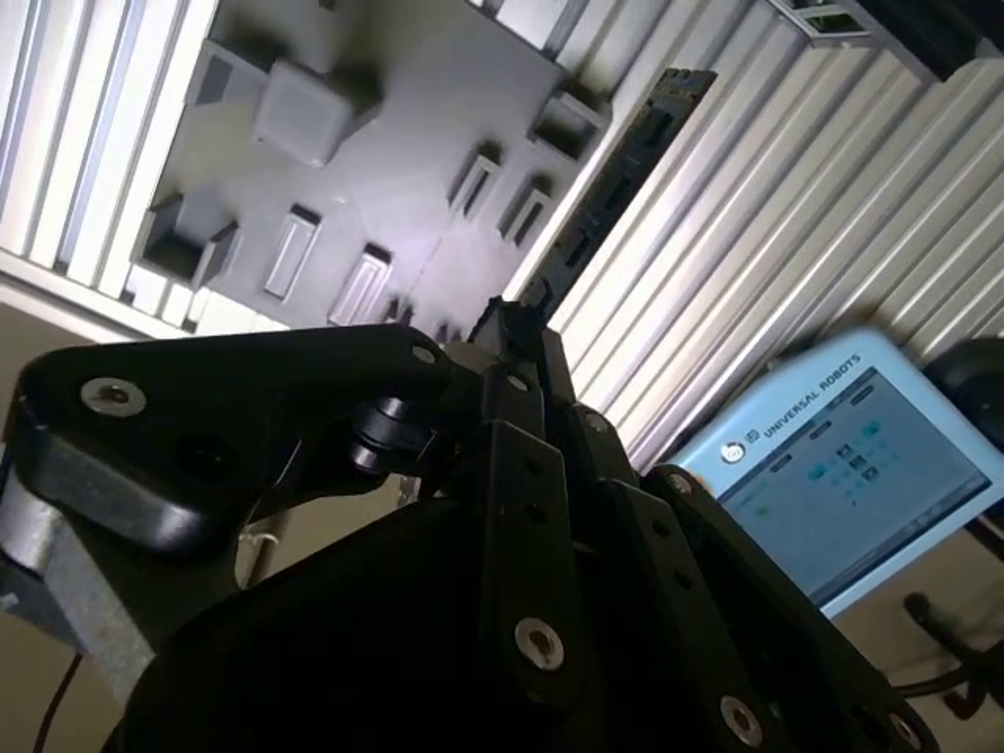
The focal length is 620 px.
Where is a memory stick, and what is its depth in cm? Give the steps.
Pixel: (620, 173)
Edge pixels: (549, 285), (692, 71)
Apparent size = sqrt((692 - 549)^2 + (285 - 71)^2) = 257 px
Physical size ≈ 6.0 cm
Distance from the camera = focal length * physical size / apparent size = 620 * 6.0 / 257 = 14.5 cm
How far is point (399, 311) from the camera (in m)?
0.396
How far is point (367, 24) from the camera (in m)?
0.324
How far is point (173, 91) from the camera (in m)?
0.338
